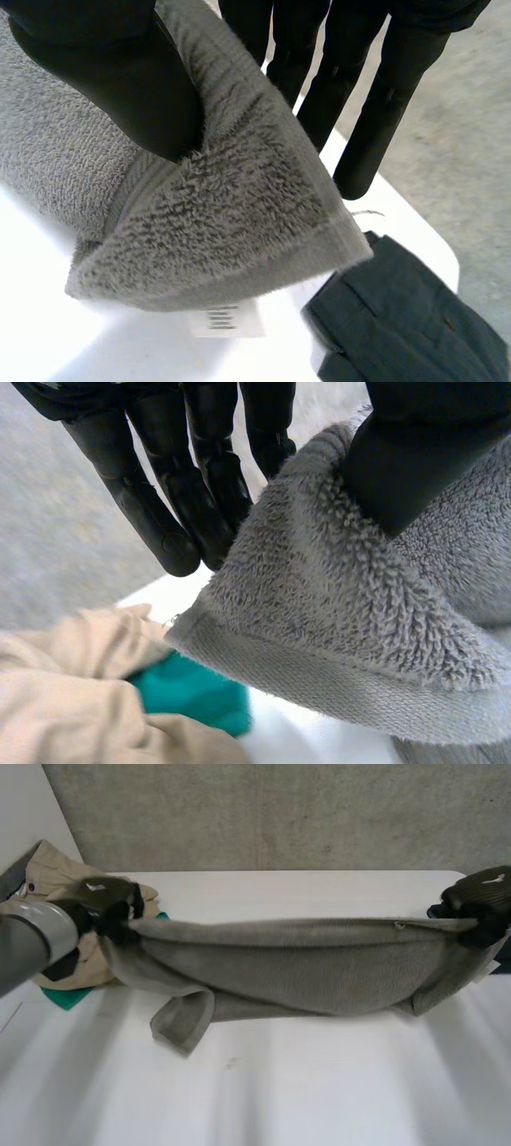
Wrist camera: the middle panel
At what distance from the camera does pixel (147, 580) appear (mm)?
That's 644 millimetres.
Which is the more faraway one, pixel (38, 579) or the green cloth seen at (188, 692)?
It would be pixel (38, 579).
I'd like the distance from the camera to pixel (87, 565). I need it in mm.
It's about 585 millimetres away.
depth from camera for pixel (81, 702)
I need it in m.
Depth: 0.264 metres.
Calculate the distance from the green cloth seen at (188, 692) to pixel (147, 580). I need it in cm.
Roughly 37.1 centimetres.
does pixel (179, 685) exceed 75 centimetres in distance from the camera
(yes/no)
no
